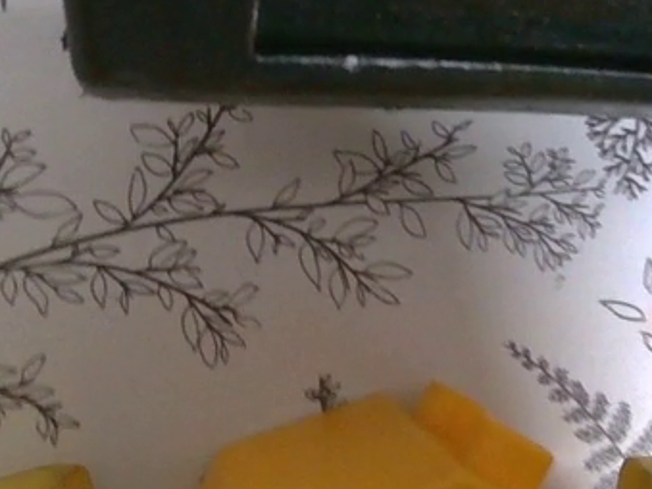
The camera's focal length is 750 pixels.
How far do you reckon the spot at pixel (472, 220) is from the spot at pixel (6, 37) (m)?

0.065 m

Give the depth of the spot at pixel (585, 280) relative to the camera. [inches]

4.3 in

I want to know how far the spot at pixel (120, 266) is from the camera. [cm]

9.6 cm

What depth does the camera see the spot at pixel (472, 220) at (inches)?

4.2 in

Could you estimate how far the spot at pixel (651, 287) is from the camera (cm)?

11.3 cm

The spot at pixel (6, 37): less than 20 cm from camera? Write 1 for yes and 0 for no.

1

